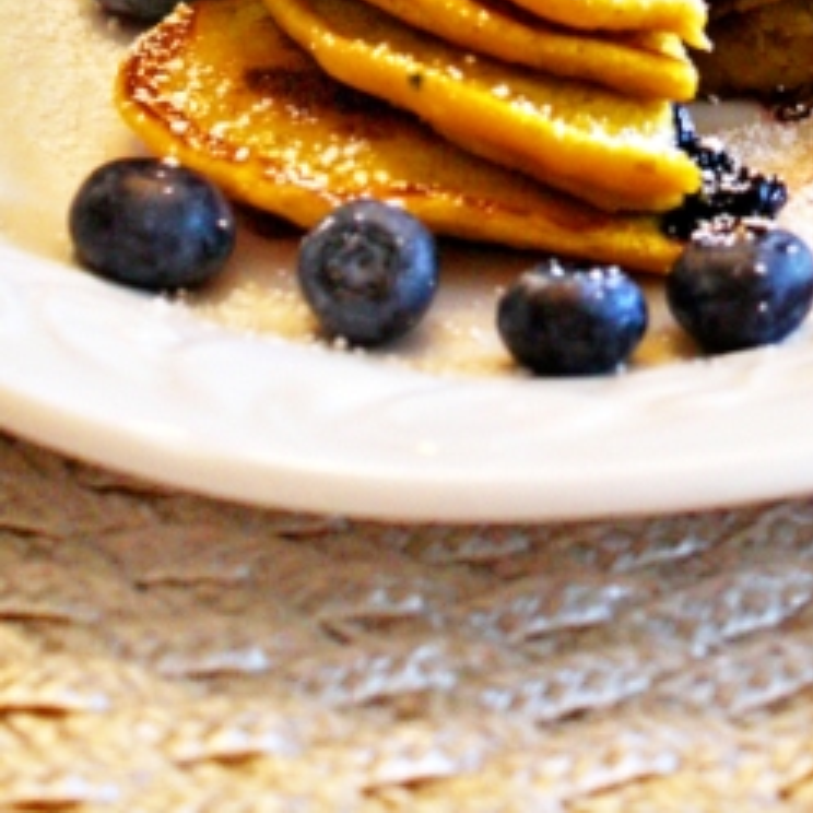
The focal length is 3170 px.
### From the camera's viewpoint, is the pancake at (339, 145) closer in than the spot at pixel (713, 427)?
no

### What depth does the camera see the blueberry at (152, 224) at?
30.9 centimetres

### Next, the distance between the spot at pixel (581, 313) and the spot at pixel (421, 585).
2.9 centimetres

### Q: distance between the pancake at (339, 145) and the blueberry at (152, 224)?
2.5 centimetres

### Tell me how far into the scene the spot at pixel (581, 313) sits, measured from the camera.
29.9 centimetres

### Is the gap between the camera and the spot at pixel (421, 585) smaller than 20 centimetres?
no

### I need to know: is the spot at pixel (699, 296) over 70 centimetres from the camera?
no

